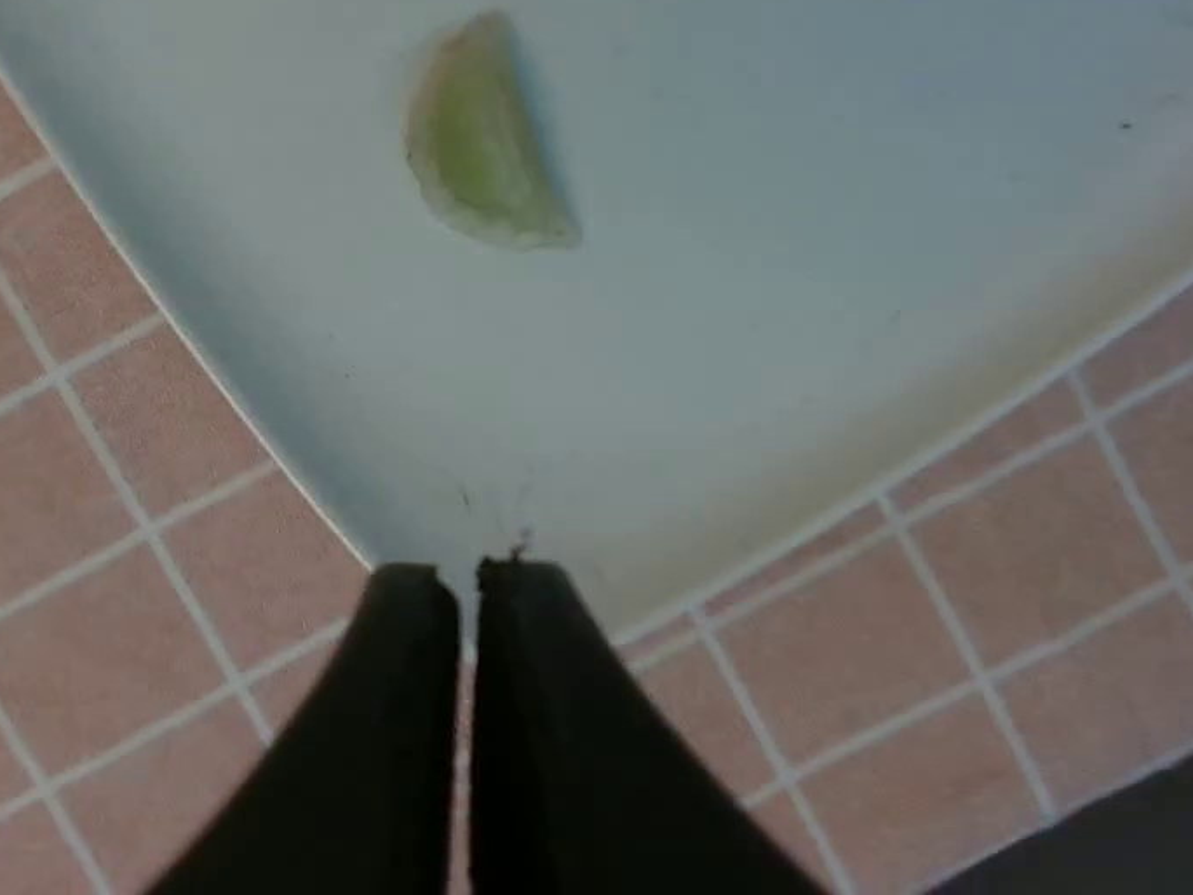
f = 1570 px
Query: open gripper how much for the green dumpling at 469,131?
Result: Close to 0.026 meters.
Query: Length of the green dumpling at 469,131?
Result: It's 0.045 meters long.
Query: Estimate the camera's range to the green dumpling at 469,131.
Result: The green dumpling at 469,131 sits about 0.320 meters away.
